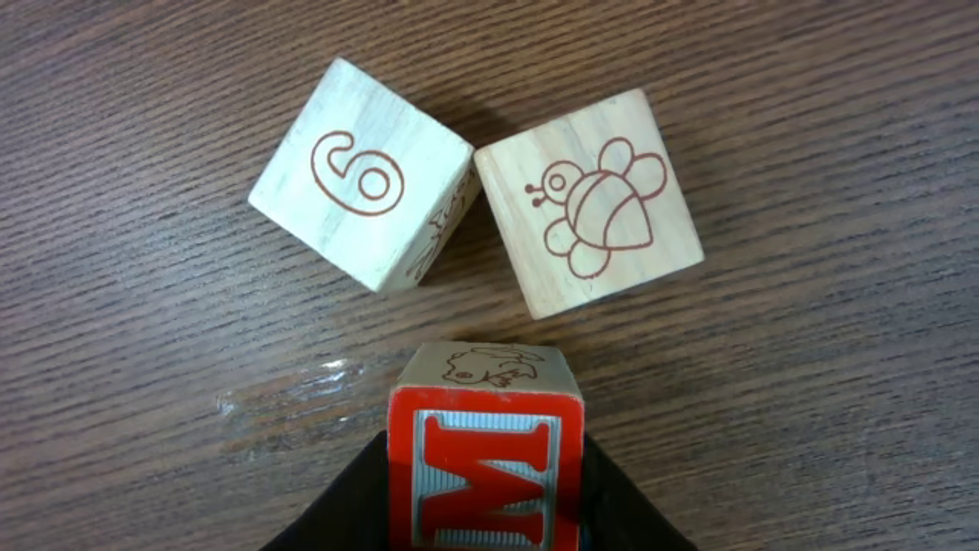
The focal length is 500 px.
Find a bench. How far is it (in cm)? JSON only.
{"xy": [138, 458], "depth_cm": 12.4}
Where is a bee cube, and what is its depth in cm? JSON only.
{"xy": [589, 202], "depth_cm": 8.1}
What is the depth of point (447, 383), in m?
0.08
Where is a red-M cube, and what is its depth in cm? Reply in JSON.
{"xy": [488, 436], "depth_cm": 7.7}
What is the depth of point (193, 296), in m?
0.12
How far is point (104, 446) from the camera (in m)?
0.12
